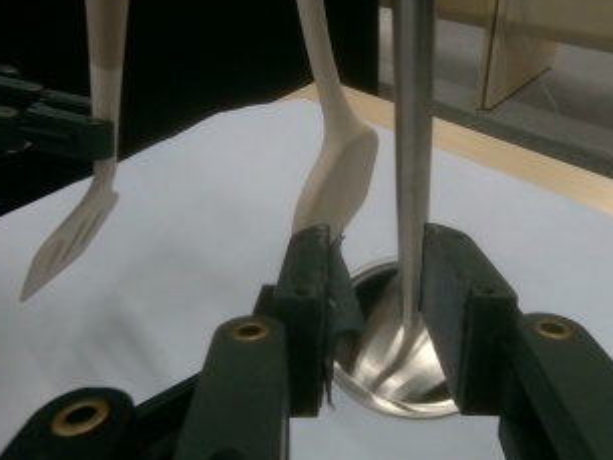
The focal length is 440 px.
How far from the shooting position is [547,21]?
142.3cm

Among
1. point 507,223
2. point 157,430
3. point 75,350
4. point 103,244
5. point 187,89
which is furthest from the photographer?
point 187,89

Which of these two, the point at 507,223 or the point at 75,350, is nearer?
the point at 75,350

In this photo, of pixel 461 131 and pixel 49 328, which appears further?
pixel 461 131

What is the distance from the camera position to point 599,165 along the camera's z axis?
4.719 ft

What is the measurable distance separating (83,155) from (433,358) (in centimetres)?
26.1

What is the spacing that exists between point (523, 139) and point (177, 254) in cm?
155.5

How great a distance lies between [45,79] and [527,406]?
3.417 feet

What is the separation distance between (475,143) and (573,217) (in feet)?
0.574

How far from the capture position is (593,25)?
1323 mm

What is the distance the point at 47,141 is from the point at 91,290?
0.211m

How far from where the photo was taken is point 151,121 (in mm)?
1061

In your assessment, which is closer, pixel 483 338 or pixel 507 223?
pixel 483 338

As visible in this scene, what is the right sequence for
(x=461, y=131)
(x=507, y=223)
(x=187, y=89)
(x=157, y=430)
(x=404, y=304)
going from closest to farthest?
(x=157, y=430)
(x=404, y=304)
(x=507, y=223)
(x=461, y=131)
(x=187, y=89)

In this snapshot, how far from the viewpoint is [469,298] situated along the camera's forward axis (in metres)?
0.072

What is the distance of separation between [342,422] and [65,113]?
25.1 cm

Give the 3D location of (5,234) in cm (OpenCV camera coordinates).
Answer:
(-32.4, 0.4, 49.3)

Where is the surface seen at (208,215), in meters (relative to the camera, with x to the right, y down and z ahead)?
(-0.103, -0.015, 0.470)

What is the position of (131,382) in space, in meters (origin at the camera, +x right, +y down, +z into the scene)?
(-0.131, 0.116, 0.339)

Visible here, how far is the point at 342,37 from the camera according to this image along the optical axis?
1.338 m

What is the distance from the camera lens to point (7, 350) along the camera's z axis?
37.8 centimetres

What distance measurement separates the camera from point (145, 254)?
17.31 inches

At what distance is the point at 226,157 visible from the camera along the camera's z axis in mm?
550
